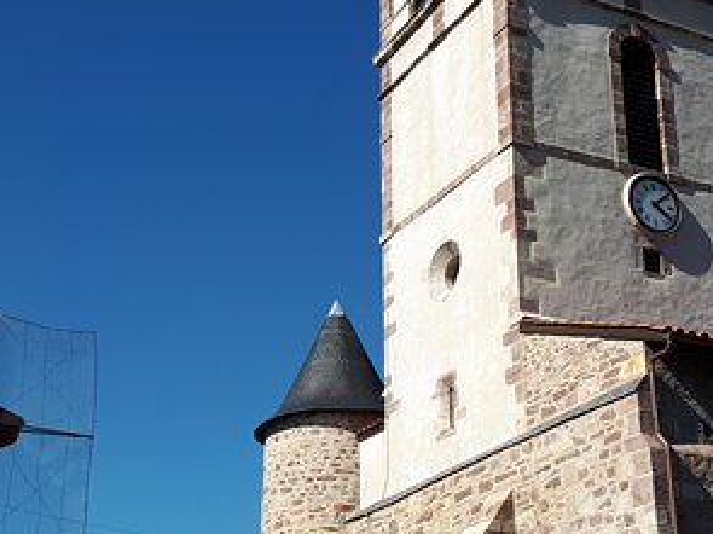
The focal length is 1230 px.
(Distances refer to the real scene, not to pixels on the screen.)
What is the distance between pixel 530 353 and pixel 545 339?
0.85ft

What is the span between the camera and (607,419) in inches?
494

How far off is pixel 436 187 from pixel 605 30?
3.18 meters

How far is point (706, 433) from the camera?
41.0 ft

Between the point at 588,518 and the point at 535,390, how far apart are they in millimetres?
1885

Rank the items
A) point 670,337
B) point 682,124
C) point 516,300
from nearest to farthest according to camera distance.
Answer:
point 670,337
point 516,300
point 682,124

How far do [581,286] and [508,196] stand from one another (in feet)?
4.67

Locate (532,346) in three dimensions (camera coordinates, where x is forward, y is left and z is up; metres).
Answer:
(14.23, -2.01, -0.92)

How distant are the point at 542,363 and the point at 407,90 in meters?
6.21

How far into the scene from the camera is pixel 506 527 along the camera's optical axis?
1347 centimetres

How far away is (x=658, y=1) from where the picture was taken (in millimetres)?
18260

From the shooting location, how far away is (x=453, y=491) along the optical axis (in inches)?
585

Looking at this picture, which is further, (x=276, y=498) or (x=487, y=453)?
(x=276, y=498)

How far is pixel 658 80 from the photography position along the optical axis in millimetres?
17597

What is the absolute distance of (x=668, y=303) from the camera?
16008 mm

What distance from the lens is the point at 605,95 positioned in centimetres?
1704

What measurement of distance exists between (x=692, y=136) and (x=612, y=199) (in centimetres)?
204

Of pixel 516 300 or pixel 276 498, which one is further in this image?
pixel 276 498

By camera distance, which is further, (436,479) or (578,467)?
(436,479)

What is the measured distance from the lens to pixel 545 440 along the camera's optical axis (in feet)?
44.2

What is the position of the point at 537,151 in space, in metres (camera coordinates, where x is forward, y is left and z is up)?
(15.99, -2.30, 1.47)

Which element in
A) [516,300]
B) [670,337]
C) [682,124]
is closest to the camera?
[670,337]

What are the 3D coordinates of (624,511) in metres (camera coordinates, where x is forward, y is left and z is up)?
(11.96, -2.58, -2.36)
